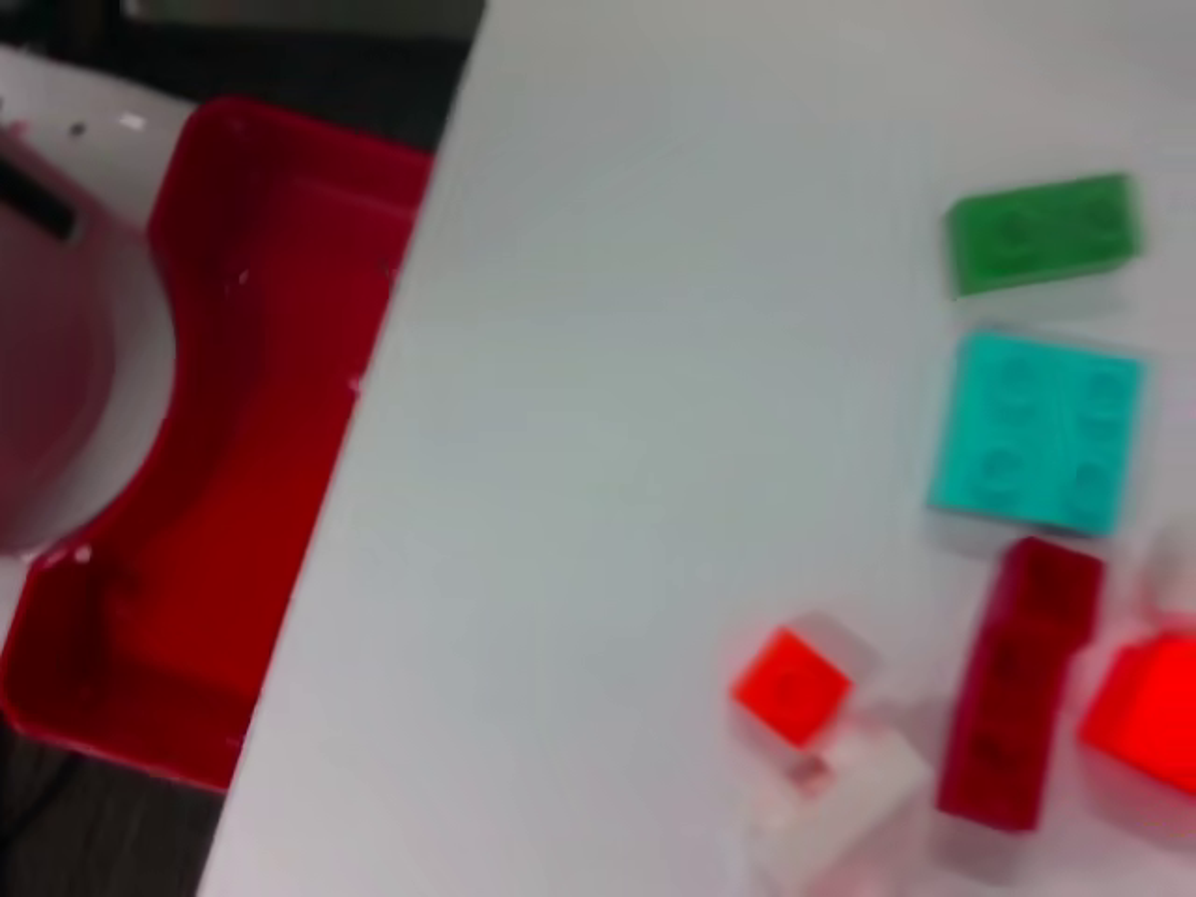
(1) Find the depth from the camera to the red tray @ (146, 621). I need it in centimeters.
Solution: 68.8 cm
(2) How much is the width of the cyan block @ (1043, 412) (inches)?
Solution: 1.2 in
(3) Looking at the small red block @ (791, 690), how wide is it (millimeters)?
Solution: 16 mm
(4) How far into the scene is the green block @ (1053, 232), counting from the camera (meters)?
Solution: 0.202 m
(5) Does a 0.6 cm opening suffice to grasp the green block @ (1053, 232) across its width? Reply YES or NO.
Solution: NO
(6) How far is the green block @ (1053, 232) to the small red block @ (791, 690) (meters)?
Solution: 0.093 m
